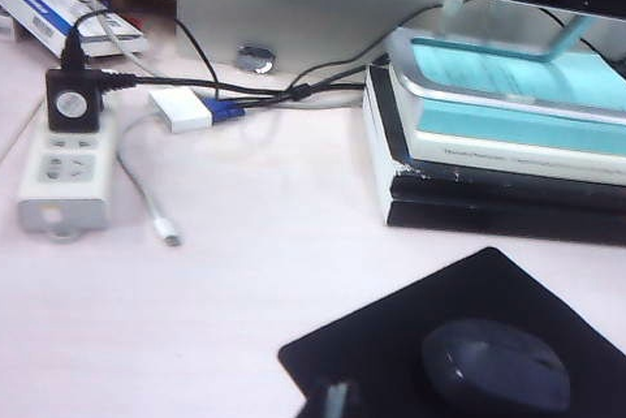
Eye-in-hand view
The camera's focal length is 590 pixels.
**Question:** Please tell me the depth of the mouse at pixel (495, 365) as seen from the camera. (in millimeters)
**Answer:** 360mm

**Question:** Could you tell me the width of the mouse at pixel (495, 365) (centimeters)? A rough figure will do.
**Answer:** 6cm

